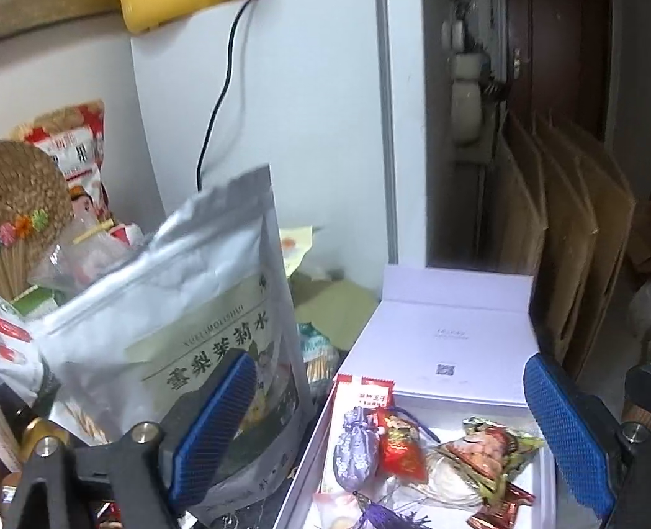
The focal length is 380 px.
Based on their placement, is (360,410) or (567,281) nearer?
(360,410)

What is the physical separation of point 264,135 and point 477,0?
2.601m

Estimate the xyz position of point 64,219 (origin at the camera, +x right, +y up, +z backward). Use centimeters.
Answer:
(-36.0, 5.5, -42.9)

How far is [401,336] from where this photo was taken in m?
0.462

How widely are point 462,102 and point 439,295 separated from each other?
0.788 m

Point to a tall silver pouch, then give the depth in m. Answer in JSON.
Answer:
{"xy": [202, 313], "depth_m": 0.247}

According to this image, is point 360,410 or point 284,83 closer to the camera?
point 360,410

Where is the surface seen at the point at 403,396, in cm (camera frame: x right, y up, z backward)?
(7.4, -13.2, -35.8)

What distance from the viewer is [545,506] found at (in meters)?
0.237

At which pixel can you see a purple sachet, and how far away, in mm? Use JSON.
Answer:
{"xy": [354, 452], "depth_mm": 295}

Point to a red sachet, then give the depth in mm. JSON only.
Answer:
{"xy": [403, 443], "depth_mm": 303}

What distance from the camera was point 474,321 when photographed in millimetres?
487

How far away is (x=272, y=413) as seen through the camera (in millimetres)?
321

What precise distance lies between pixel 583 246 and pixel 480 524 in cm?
39.7

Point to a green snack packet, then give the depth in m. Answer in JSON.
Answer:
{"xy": [487, 456], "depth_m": 0.266}

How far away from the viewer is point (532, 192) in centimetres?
57.7

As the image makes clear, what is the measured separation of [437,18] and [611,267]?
1.721ft

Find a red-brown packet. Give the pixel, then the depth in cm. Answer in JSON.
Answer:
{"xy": [499, 515], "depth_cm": 26.3}

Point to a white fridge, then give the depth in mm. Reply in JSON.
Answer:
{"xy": [295, 108], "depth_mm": 488}

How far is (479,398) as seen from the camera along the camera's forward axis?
33.3cm

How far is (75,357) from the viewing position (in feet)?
0.607

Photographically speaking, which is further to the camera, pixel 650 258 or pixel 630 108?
pixel 630 108

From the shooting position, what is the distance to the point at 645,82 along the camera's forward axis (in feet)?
5.679
